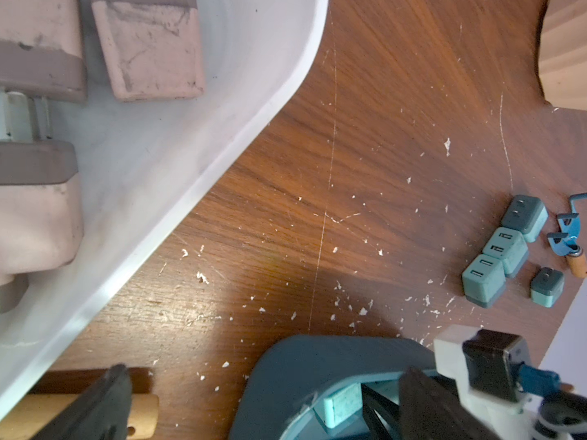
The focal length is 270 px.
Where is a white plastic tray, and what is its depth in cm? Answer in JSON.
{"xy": [129, 185], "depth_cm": 14.3}
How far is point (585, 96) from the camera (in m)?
0.27
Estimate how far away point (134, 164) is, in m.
0.14
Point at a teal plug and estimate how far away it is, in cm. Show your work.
Location: (507, 247)
Opposite edges: (490, 238), (524, 262)
Apparent size = sqrt((524 - 490)^2 + (262 - 238)^2) = 42 px
Real size: about 4.7 cm
Depth = focal length * real size / apparent size = 270 * 4.7 / 42 = 30.2 cm
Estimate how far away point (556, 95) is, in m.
0.29
